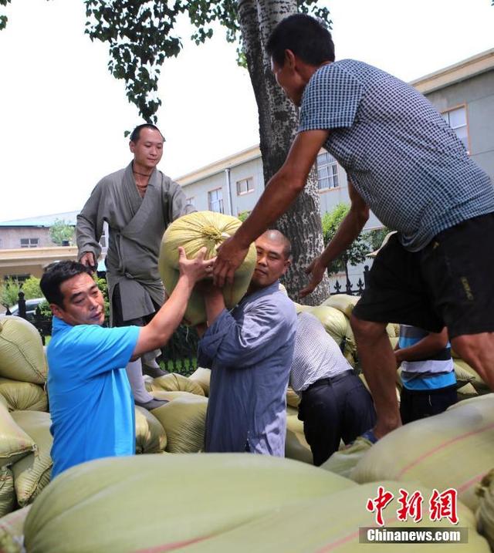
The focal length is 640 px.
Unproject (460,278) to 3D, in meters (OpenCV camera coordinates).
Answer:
(0.64, 0.00, 1.92)

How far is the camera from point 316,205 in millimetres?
5609

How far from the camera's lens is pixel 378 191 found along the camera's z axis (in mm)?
2082

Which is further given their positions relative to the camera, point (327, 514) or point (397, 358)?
point (397, 358)

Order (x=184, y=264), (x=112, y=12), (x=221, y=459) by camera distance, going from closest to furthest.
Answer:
(x=221, y=459), (x=184, y=264), (x=112, y=12)

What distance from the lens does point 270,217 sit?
2.13m

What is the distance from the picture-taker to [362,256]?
59.6ft

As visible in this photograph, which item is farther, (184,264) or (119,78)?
(119,78)

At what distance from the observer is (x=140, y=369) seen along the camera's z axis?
3.75 metres

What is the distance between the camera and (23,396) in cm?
372

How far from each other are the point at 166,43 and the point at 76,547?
793 centimetres

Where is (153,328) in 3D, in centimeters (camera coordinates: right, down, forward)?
(-35, 19, 240)

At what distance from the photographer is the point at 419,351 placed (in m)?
3.32

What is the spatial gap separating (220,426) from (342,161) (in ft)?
3.90

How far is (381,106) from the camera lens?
6.73 feet

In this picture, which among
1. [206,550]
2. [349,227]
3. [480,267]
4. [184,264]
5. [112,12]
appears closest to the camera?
[206,550]

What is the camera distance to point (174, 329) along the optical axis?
2.39 meters

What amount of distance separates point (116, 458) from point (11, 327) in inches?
108

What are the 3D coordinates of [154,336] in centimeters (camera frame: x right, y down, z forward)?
(-34, 22, 240)

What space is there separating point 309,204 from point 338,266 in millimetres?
12557

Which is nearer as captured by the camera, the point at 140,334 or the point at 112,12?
the point at 140,334

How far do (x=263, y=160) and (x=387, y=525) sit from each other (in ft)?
15.9

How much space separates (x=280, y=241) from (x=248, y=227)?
77 cm
